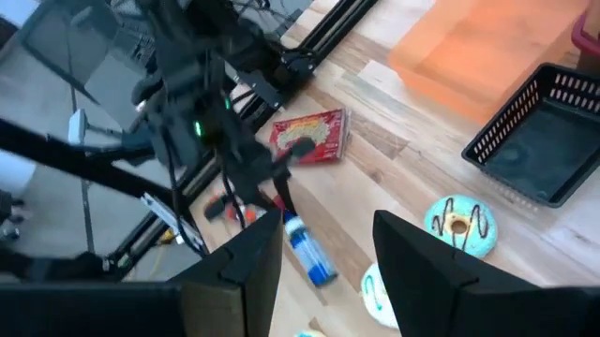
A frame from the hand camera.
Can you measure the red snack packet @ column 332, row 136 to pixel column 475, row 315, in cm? About 50.6 cm, straight-line.
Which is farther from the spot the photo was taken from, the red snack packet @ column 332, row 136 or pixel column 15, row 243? Pixel column 15, row 243 is further away.
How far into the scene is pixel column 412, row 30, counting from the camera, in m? About 0.488 m.
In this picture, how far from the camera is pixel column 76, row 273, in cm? Around 63.7 cm.
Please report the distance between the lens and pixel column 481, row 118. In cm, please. Somewhere near 41.4 cm.
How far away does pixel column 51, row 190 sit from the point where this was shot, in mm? Roughly 3530 mm from the viewpoint.
